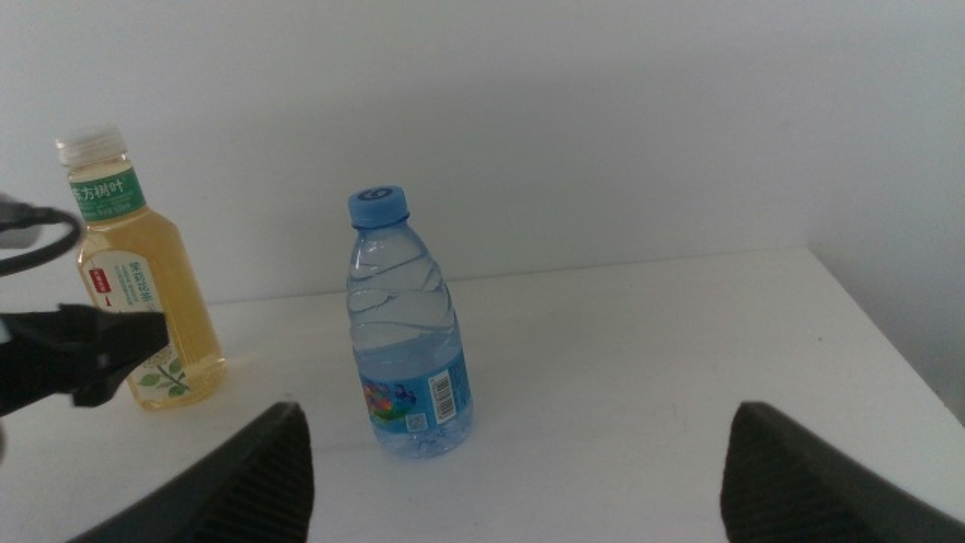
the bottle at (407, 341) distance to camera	15.2 inches.
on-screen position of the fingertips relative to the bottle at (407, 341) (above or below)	Below.
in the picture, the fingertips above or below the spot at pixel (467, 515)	Above.
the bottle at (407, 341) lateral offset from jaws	2.0 inches left.
